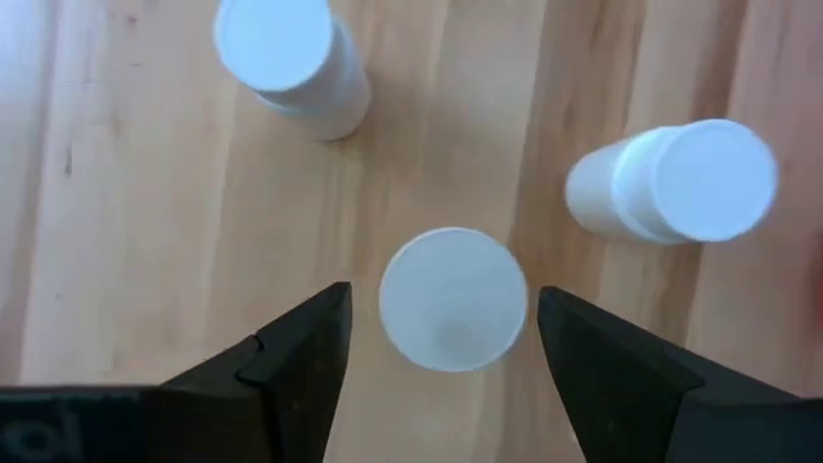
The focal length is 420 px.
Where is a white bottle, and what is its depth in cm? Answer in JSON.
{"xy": [675, 187], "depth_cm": 11.8}
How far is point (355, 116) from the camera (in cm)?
17.3
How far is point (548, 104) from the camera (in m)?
0.187
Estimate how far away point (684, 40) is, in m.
0.184
